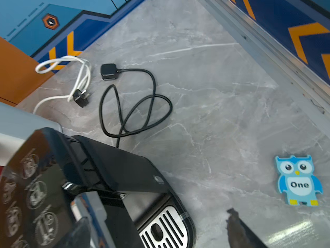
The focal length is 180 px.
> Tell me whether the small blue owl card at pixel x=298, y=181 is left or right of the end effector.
The small blue owl card at pixel x=298, y=181? right.
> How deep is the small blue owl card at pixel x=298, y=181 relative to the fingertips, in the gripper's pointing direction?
148 millimetres forward.
